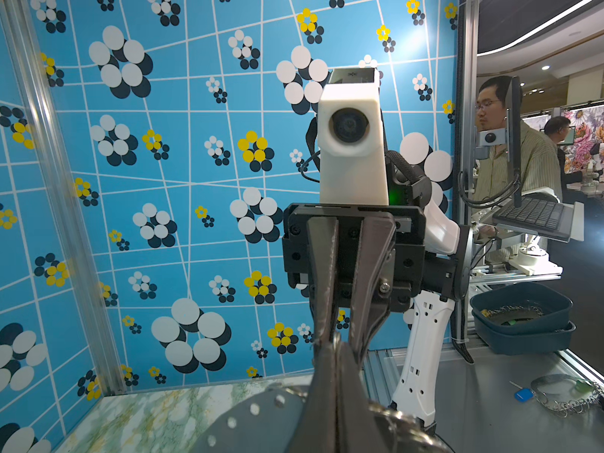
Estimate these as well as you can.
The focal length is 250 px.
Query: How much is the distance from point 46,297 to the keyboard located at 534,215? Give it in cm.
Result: 118.3 centimeters
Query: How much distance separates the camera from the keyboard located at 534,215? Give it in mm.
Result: 569 millimeters
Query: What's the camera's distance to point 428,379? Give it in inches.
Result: 16.7 inches
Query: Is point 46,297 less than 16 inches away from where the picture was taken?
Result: no
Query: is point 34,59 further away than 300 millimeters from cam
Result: yes
